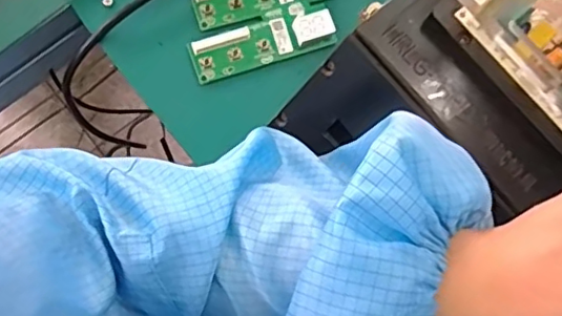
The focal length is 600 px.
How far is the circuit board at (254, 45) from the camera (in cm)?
41.4
